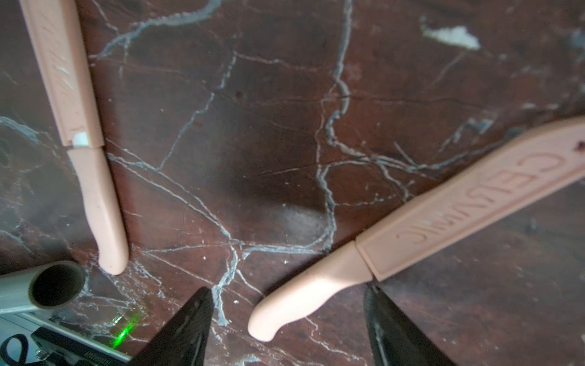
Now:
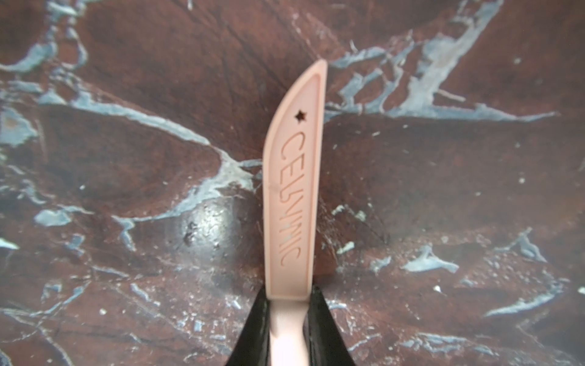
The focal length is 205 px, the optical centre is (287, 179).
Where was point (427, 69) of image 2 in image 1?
out of view
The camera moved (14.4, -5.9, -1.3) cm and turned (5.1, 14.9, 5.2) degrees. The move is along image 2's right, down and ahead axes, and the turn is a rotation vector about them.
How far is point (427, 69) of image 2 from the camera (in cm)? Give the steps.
Same point in image 1: out of view, so can't triangulate
Depth by eye: about 6.6 cm
